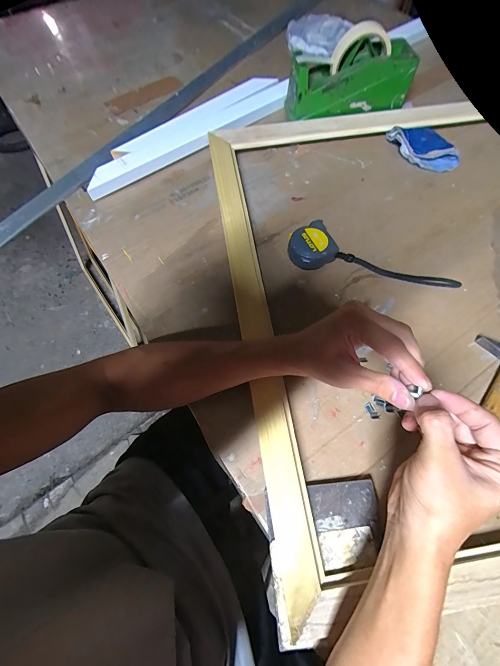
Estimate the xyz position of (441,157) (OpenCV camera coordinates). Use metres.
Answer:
(0.321, -0.295, 0.506)

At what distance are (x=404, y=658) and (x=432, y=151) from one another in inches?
25.01

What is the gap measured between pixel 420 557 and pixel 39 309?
1.536 metres

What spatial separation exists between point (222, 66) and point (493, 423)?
0.786 m

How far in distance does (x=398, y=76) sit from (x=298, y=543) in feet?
2.276

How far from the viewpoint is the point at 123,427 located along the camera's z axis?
3.657ft

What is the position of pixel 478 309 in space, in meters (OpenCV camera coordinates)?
(0.312, -0.033, 0.411)

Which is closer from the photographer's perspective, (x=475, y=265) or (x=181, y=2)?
(x=475, y=265)

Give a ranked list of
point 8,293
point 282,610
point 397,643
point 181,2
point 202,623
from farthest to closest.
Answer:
point 8,293 > point 181,2 > point 202,623 > point 282,610 > point 397,643

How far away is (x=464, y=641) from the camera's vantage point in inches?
10.97

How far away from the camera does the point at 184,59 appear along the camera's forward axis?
65.9 centimetres

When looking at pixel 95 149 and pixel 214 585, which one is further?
pixel 95 149

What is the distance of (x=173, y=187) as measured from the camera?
1.661 ft

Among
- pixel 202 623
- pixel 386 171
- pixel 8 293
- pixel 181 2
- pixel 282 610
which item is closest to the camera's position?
pixel 282 610

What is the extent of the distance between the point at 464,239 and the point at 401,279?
13.0 centimetres

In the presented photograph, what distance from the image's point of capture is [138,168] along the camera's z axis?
1.632ft

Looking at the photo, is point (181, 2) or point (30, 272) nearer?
point (181, 2)

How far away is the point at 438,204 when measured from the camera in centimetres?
48.4

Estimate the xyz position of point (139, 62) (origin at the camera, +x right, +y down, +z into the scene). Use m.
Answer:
(-0.235, -0.579, 0.645)

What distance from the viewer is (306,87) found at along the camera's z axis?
50.1 centimetres

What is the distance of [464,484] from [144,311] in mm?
382

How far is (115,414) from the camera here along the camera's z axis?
1.133 metres

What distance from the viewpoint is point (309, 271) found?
0.439m
